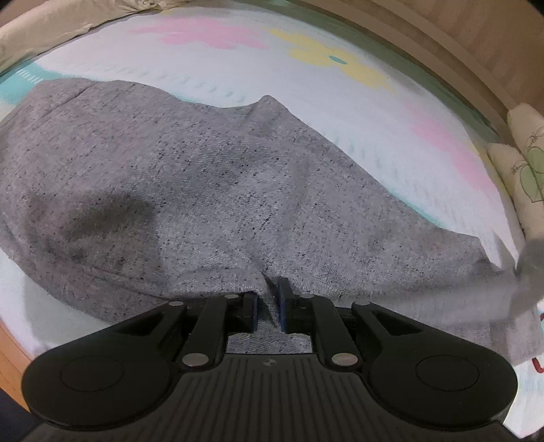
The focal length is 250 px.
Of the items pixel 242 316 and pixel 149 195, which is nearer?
pixel 242 316

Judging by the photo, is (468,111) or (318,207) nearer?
(318,207)

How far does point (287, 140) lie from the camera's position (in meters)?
0.220

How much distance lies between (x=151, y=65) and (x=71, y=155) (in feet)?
0.662

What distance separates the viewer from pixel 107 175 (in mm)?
160

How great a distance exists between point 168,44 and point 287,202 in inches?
15.31

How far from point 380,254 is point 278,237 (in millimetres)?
86

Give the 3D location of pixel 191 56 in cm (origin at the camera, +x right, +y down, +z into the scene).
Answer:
(-12.7, -27.1, 31.5)

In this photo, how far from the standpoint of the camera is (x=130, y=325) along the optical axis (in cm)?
7.8

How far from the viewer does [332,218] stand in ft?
0.626

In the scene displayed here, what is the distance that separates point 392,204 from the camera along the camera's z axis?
21.7 centimetres

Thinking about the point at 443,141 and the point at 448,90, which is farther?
the point at 448,90

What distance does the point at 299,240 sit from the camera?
0.174m

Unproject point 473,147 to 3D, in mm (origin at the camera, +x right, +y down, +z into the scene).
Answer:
(590, -235, 528)

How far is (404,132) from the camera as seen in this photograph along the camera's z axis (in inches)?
14.81

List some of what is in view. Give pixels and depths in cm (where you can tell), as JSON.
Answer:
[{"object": "pastel bed sheet", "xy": [306, 74], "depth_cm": 37.5}, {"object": "beige cushion", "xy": [51, 24]}]

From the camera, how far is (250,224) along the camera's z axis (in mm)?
172

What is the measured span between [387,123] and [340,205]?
0.274m
